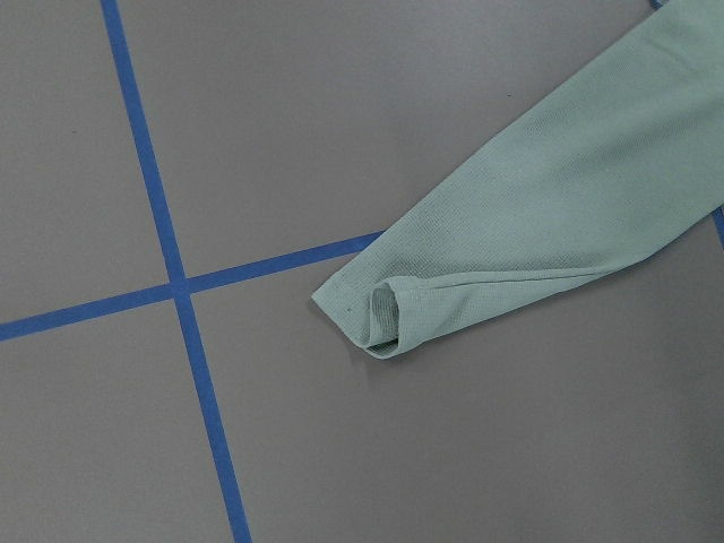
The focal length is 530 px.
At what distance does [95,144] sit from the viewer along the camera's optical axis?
33.6 cm

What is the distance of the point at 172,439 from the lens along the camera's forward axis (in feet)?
1.069

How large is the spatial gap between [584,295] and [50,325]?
1.170 ft

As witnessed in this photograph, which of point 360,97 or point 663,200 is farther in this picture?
point 663,200

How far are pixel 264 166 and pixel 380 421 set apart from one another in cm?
18.6

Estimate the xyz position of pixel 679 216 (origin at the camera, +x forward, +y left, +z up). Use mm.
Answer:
(394, -237, 44)

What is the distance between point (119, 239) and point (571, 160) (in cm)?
31.8

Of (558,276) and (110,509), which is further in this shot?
(558,276)

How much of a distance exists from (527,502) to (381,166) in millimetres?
251

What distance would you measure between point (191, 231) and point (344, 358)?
12.9 centimetres

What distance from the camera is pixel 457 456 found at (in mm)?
354

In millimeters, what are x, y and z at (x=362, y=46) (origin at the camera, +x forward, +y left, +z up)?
(372, 0, 161)

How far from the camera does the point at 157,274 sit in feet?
1.096

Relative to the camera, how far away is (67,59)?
0.338 meters

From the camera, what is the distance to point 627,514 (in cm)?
37.0

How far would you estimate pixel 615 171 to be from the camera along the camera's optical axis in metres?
0.390

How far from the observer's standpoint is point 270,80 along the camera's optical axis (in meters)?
0.359

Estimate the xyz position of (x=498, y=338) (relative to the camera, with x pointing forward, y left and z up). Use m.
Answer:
(0.367, -0.095, -0.045)

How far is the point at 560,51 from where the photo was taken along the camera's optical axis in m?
0.398

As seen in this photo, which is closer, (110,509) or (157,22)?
(110,509)

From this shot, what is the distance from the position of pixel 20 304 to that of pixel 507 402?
31.9cm

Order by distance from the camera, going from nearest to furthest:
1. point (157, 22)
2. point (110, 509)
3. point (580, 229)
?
point (110, 509) → point (157, 22) → point (580, 229)

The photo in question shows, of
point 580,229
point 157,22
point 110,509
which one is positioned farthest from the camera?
point 580,229
